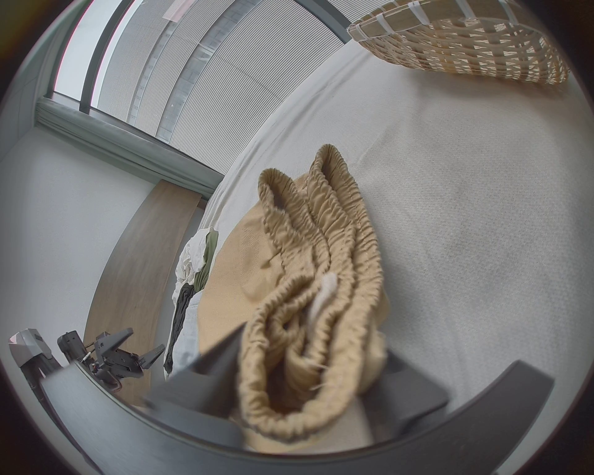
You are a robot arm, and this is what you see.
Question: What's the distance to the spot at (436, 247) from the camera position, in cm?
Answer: Approximately 6.4 cm

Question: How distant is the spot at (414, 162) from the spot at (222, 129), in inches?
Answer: Approximately 50.1 in

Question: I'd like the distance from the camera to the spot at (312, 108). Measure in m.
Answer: Approximately 0.270 m

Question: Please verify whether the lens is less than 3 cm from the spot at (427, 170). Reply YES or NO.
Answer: NO

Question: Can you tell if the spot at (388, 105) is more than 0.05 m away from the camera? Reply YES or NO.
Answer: YES

